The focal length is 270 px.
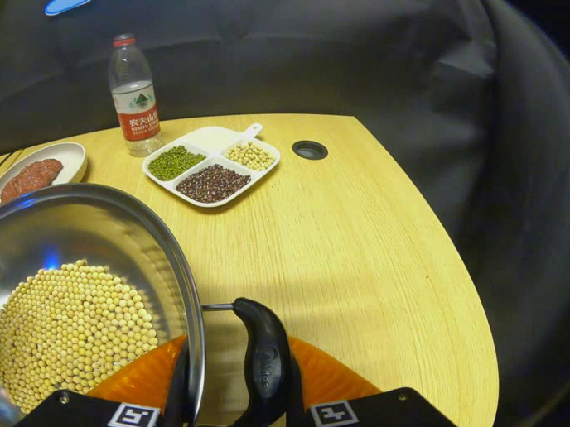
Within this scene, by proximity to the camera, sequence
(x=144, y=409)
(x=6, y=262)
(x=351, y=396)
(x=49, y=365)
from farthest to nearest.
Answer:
(x=6, y=262)
(x=49, y=365)
(x=351, y=396)
(x=144, y=409)

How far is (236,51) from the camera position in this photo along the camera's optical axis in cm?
38.8

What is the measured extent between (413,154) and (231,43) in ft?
1.529

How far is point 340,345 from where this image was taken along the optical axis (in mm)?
187

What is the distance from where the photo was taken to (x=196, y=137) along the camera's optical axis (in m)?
0.379

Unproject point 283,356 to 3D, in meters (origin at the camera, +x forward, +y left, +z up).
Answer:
(0.100, -0.003, -0.070)

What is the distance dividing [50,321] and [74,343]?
0.036m

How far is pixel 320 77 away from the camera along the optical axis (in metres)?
0.453

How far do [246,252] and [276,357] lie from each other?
0.157 meters

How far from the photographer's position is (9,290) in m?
0.140

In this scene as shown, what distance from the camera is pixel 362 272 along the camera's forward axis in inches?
9.56

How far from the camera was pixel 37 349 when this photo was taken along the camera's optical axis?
0.374ft

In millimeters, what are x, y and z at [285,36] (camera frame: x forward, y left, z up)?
(377, -23, 357)

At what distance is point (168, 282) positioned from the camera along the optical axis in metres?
0.147

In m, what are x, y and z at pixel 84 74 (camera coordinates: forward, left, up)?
(0.333, 0.355, 0.318)

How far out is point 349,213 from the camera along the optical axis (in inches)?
11.88

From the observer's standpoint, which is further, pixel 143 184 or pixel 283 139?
pixel 283 139

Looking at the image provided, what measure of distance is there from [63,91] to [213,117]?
32.8cm

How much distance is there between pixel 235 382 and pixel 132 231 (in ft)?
0.488

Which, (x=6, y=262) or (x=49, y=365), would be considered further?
(x=6, y=262)

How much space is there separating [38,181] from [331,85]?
0.560m

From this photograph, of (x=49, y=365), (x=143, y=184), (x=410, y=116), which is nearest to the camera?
(x=49, y=365)

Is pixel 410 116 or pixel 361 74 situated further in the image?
pixel 410 116
